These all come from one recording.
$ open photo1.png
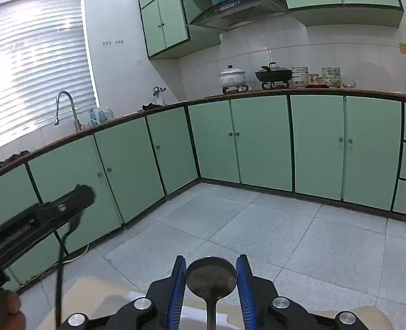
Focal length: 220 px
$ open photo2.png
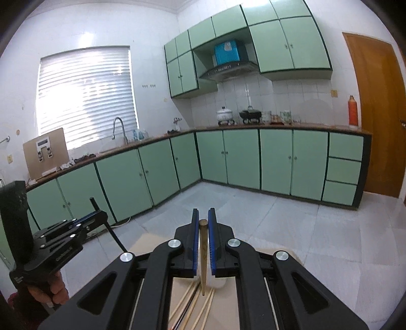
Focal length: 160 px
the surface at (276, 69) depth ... 117.2 cm.
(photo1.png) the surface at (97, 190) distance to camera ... 136.0 cm.
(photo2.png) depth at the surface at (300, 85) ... 140.2 cm.
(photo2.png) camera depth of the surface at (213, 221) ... 10.2 cm.
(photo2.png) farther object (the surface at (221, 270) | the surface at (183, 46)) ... The surface at (183, 46).
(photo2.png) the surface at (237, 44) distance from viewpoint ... 147.8 cm.
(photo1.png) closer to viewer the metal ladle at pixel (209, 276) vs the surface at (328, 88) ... The metal ladle at pixel (209, 276).
